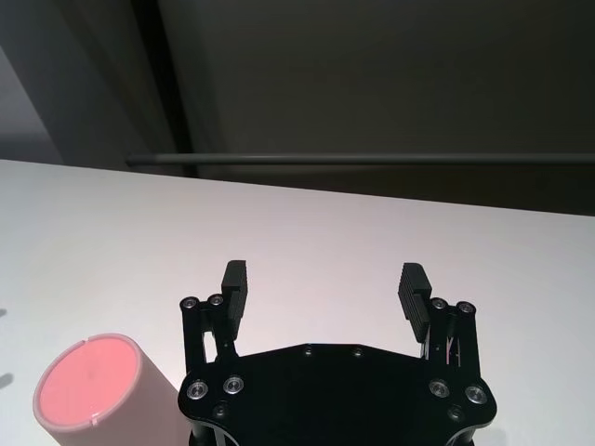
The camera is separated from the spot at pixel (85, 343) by 20.1 cm.
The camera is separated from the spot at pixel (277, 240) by 38.0 cm.
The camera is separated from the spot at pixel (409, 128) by 87.3 cm.
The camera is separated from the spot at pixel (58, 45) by 59.5 cm.
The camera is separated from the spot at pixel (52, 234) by 41.1 cm.
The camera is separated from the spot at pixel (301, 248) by 36.9 cm.
